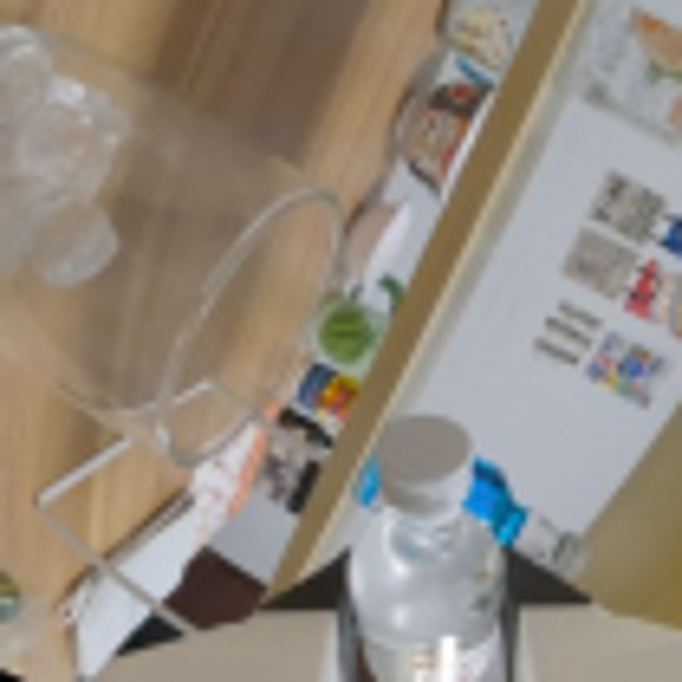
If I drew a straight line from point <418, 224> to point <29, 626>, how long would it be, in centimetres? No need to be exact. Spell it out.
one hundred ninety-five centimetres
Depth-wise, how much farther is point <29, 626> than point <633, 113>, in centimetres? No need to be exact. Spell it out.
nine centimetres
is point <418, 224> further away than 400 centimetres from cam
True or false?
false
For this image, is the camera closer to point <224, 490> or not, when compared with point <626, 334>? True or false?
true
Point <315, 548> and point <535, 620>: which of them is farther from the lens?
point <315, 548>
